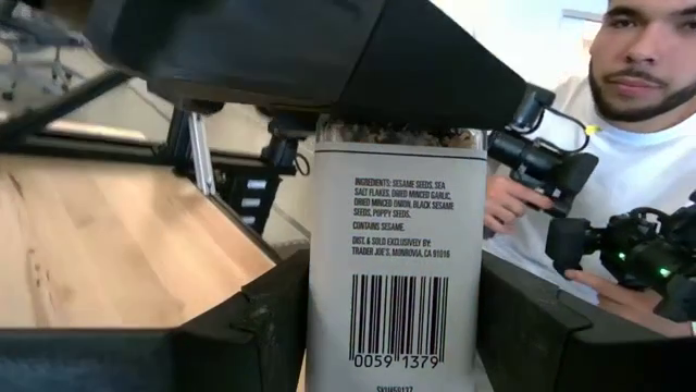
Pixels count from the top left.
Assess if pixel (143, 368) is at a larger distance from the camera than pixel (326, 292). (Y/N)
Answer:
N
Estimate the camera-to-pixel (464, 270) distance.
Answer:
3.2 inches
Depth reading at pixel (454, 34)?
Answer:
2.9 inches
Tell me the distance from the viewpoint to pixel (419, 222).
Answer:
3.1 inches
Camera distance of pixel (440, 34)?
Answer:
2.9 inches
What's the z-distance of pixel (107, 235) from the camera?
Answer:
14.7 inches
